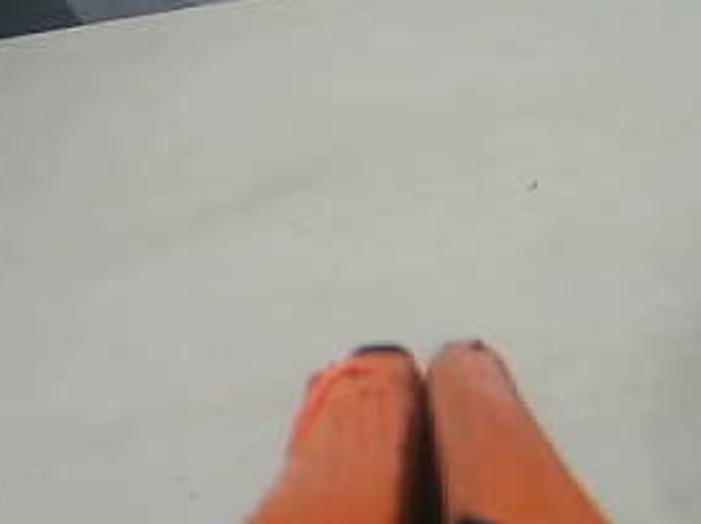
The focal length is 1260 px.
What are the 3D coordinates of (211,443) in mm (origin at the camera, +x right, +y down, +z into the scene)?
(-44, 57, 415)

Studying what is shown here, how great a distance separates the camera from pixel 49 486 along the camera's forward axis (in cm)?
41.5

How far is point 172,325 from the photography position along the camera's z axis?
465mm

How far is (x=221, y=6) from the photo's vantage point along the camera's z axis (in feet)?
2.314

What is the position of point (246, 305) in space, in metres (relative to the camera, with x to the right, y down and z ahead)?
(-0.038, 0.015, 0.468)

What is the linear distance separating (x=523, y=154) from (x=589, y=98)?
51 millimetres

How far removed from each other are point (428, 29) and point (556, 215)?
0.186 meters

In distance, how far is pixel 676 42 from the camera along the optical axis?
569 millimetres

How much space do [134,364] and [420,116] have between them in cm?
17.9

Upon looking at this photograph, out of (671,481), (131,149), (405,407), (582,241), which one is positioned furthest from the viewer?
(131,149)

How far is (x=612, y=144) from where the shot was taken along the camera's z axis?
0.510 meters

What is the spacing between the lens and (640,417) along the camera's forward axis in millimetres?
387

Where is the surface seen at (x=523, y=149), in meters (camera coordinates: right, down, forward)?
(0.072, -0.046, 0.518)

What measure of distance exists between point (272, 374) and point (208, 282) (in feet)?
0.206

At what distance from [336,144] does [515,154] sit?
0.271 ft

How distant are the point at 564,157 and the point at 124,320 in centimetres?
18.4

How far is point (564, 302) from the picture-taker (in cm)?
43.5

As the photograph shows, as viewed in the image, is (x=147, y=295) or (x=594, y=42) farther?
(x=594, y=42)

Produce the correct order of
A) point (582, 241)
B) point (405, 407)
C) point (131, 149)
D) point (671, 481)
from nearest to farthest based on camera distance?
point (405, 407), point (671, 481), point (582, 241), point (131, 149)

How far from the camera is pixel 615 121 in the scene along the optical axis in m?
0.524

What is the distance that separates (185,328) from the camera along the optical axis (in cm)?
46.4

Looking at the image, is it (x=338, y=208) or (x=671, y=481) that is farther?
(x=338, y=208)

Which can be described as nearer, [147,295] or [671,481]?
[671,481]
